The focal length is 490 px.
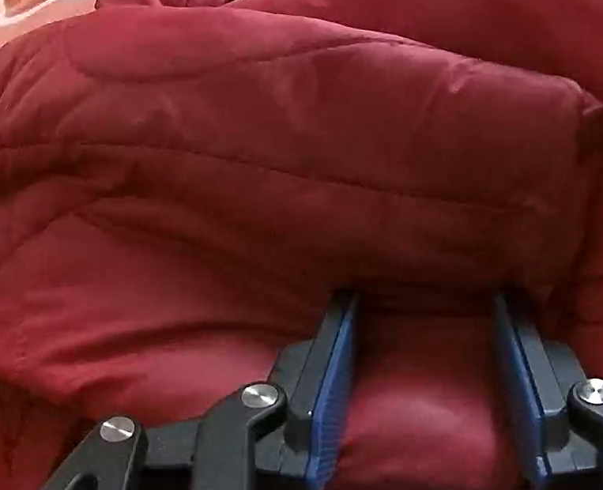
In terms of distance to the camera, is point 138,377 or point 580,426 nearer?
point 580,426

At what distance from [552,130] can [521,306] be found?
0.040 meters

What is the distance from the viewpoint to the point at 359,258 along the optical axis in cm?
11.5

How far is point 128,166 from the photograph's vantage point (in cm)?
13.5

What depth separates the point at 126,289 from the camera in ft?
0.439

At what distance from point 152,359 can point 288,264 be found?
1.78 inches

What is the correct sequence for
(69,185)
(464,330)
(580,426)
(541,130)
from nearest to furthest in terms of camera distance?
(580,426) → (541,130) → (464,330) → (69,185)

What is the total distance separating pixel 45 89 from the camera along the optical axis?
0.148 m

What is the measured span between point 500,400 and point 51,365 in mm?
122

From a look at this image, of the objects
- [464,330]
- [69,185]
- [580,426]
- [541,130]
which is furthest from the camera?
[69,185]

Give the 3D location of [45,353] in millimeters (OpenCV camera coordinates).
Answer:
(-78, 34, 129)

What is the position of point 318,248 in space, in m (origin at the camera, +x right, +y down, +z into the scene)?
(0.004, 0.001, 0.118)

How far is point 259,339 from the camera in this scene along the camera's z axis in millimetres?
125

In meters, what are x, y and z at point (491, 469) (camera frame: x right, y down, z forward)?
(0.034, 0.046, 0.084)

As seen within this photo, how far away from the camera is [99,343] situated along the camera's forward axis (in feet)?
0.419

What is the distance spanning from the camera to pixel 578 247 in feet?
0.317

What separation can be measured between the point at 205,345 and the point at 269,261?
28mm

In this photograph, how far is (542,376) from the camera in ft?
0.260

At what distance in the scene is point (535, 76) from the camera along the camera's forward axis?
0.093 m

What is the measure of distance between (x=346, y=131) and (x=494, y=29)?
44 mm

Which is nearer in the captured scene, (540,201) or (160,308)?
(540,201)

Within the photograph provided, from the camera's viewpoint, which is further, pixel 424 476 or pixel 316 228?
pixel 316 228
